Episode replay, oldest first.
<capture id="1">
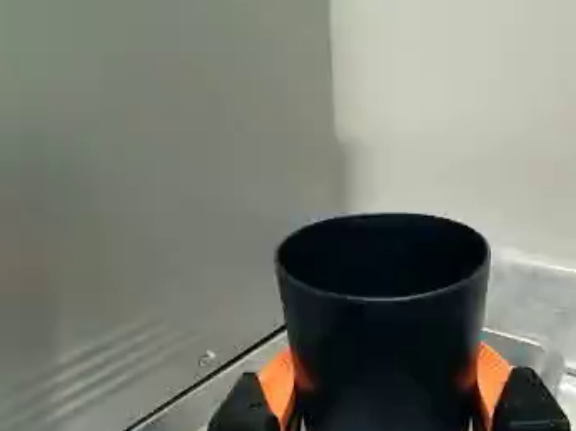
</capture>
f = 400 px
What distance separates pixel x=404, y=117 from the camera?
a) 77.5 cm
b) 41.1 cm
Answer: b)
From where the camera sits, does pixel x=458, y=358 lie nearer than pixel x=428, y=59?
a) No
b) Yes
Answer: b)
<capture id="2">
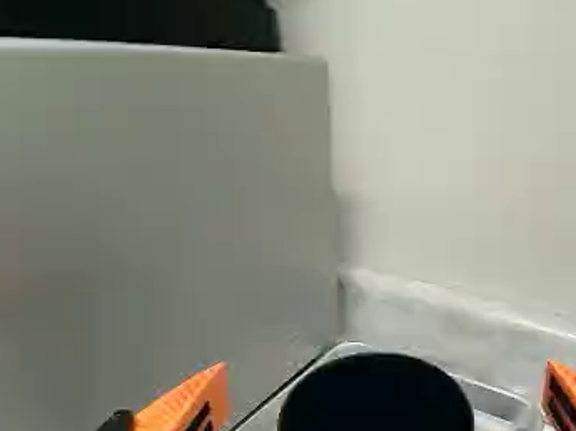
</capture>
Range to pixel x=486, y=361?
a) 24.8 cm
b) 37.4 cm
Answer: b)
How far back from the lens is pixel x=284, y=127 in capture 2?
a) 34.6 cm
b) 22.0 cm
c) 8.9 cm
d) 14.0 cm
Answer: a)
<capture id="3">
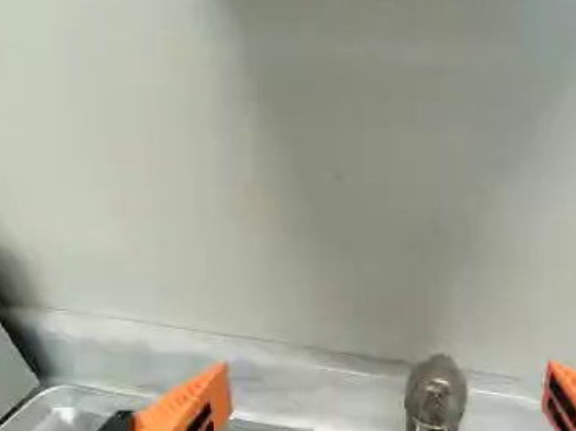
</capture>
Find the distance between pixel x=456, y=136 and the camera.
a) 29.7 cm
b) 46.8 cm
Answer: a)
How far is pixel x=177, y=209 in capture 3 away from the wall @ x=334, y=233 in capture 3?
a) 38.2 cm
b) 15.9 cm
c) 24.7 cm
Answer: b)
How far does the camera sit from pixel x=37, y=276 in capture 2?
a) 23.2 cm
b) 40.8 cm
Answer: a)
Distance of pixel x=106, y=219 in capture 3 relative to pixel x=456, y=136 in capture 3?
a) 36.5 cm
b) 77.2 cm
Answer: a)
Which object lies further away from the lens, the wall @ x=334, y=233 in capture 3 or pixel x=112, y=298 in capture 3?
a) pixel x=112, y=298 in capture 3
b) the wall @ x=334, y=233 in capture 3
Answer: a)
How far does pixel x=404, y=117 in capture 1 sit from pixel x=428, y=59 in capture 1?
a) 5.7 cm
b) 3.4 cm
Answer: a)
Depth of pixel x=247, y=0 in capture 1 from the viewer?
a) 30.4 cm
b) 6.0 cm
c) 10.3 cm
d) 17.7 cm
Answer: a)
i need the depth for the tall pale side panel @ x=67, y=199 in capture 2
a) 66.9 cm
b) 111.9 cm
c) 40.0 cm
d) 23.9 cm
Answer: d)
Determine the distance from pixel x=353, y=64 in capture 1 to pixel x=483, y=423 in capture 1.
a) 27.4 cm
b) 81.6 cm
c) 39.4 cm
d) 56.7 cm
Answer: c)
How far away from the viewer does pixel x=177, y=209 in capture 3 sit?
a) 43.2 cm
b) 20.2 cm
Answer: a)
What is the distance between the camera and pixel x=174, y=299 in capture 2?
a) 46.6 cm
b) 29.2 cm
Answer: b)
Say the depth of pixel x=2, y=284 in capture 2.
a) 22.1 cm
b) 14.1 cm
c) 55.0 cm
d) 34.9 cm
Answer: a)
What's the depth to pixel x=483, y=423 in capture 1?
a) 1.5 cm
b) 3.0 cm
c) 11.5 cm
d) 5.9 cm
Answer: c)
